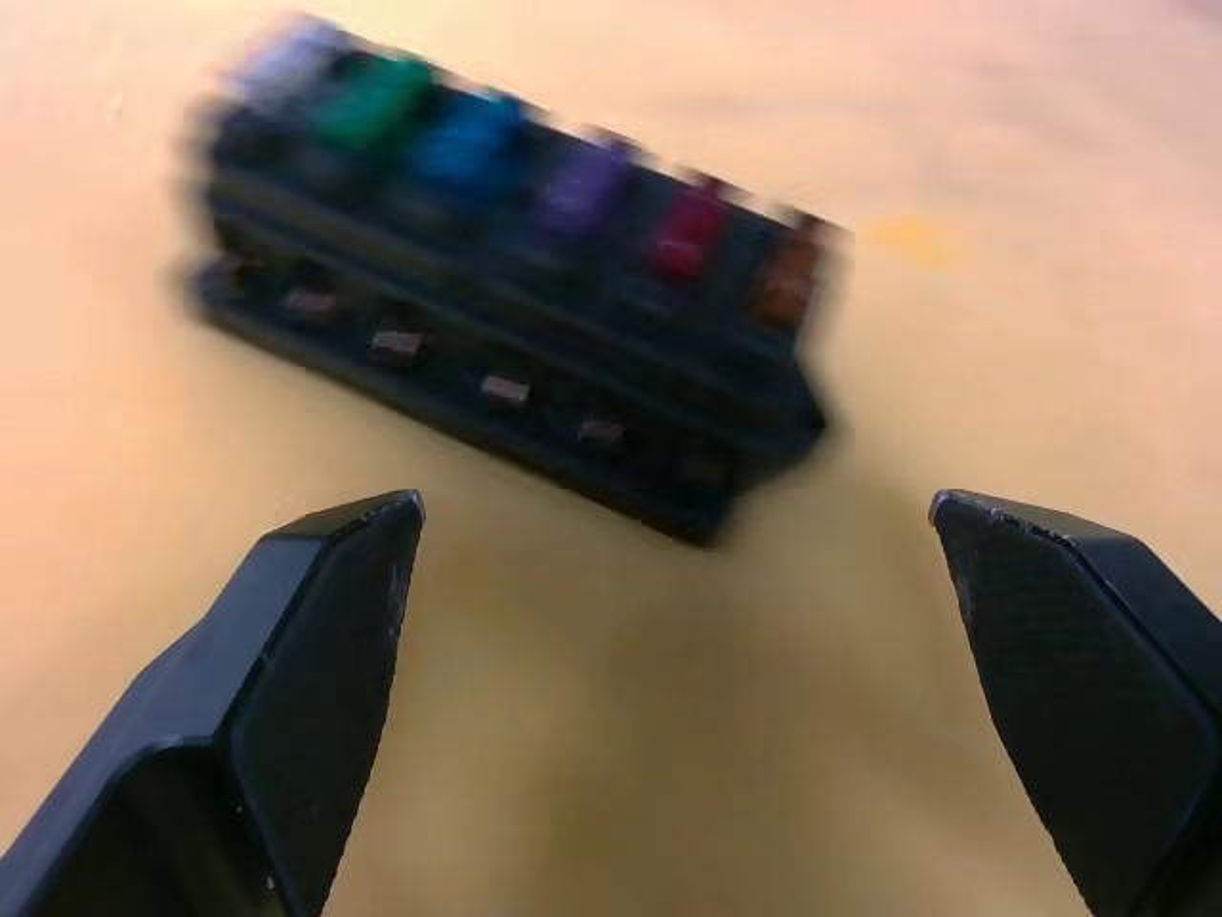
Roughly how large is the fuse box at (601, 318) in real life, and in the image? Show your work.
True span ≈ 10.4 cm
Edges: (207, 160), (824, 408)
Apparent span = √((824 − 207)² + (408 − 160)²) = 665 px
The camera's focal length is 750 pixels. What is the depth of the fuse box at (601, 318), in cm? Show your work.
Distance from the camera = focal length × true span / apparent span = 750 × 10.4 / 665 = 11.7 cm
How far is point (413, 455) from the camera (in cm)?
13.2
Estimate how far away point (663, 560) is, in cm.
12.8
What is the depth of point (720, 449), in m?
0.118
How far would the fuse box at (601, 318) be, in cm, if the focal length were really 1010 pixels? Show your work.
Distance from the camera = focal length × true span / apparent span = 1010 × 10.4 / 665 = 15.8 cm
